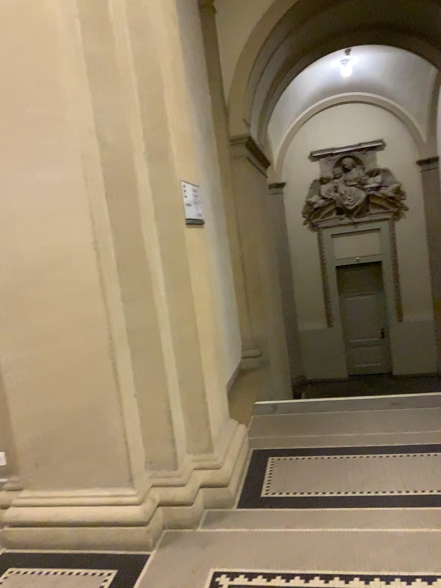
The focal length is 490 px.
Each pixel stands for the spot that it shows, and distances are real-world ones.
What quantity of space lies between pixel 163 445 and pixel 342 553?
1043mm

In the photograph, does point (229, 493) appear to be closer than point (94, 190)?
No

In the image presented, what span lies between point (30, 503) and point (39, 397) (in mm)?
562

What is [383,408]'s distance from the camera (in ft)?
12.3

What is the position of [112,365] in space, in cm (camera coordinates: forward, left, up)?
(244, 53, -39)

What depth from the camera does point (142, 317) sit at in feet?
8.41

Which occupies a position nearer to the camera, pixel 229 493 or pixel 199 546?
pixel 199 546

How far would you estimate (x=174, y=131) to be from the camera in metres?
2.83

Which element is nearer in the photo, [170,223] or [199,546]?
[199,546]

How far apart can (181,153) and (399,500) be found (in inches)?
89.1

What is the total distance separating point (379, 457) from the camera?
9.91ft

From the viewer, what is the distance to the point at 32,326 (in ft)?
8.08

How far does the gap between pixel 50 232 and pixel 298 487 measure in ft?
6.38

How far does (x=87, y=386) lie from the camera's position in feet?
8.02

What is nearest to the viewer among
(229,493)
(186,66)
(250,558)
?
(250,558)

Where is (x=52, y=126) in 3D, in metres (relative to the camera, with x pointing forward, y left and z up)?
(2.32, 0.79, 0.77)

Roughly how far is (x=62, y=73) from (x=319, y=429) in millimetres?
2807

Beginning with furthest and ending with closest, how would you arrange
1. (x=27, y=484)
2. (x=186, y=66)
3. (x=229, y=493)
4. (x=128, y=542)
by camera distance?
(x=186, y=66)
(x=229, y=493)
(x=27, y=484)
(x=128, y=542)

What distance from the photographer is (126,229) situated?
254 cm

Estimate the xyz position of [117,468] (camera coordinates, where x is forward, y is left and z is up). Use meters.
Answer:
(2.48, 0.52, -0.92)

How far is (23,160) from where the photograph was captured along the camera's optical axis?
2365mm

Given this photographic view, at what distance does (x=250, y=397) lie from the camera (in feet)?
15.3

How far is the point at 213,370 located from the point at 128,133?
1509mm
